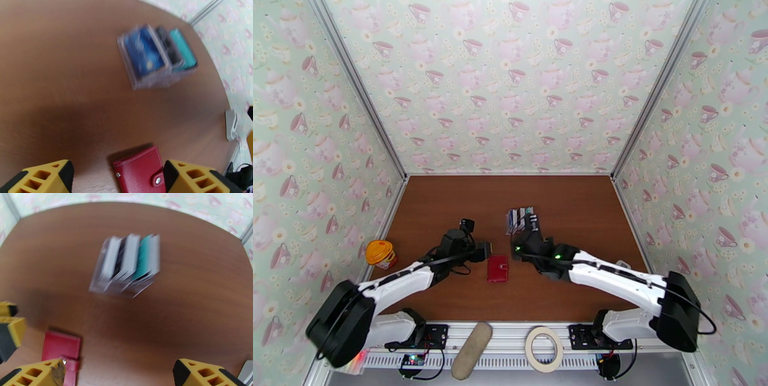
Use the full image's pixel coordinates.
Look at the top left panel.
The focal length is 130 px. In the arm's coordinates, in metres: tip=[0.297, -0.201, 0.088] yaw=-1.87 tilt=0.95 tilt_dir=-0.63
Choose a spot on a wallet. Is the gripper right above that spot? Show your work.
Wallet: at (138, 173)
Where the gripper would land: (97, 160)
Offset right in the image: about 0.056 m
Offset up in the image: about -0.020 m
Image right, in the arm's axes = (cos(yaw), sin(yaw)) = (cos(-1.87), sin(-1.87)) = (-0.295, -0.956)
Image up, in the arm's axes = (-sin(yaw), cos(yaw)) = (0.956, -0.295)
Move = offset right * image right + offset up * image up = 0.056 * (-0.295, -0.956) + (-0.020) * (0.956, -0.295) = (-0.036, -0.048) m
Target = tip + move = (0.297, -0.201) + (-0.036, -0.048) = (0.261, -0.249) m
Length of the move = sqrt((-0.036)^2 + (-0.048)^2) = 0.060 m
Lined up (within 0.02 m)? 0.060 >= 0.02, so no
